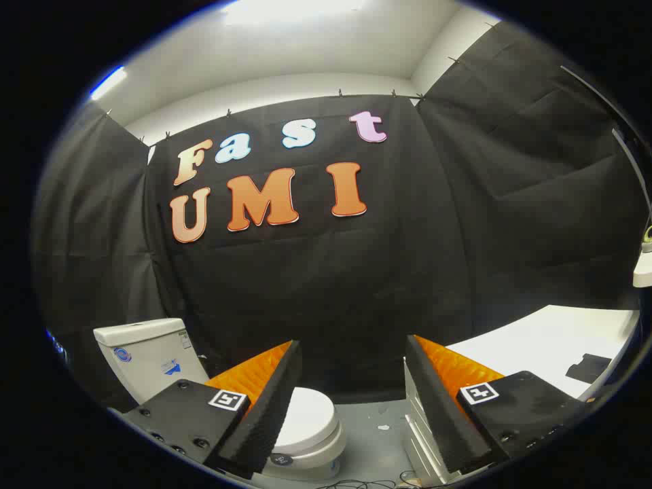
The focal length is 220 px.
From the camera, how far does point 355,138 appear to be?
121.3 centimetres

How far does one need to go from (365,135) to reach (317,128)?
1.044 ft

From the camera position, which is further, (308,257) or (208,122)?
(208,122)

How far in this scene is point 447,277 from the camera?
1.083m

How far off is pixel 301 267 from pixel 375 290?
416 mm

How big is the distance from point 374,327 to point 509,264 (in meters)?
0.924

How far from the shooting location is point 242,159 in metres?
1.245

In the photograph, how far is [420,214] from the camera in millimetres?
1136

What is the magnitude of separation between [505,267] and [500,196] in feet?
1.625

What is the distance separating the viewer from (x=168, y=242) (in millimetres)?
1253

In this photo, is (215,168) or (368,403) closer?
(368,403)

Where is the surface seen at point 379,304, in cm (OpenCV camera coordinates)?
(27.9, 36.9, 110.5)

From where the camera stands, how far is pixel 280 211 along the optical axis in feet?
3.872

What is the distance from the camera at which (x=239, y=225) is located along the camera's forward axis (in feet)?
3.908

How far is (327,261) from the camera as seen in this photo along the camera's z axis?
114.6 cm

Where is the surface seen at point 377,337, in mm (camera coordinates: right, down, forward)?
(272, 591, 1088)

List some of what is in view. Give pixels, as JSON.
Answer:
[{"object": "toilet tank", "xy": [149, 356]}, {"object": "white table", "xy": [549, 346]}, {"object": "white toilet", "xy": [301, 435]}, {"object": "grey floor", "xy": [379, 441]}]
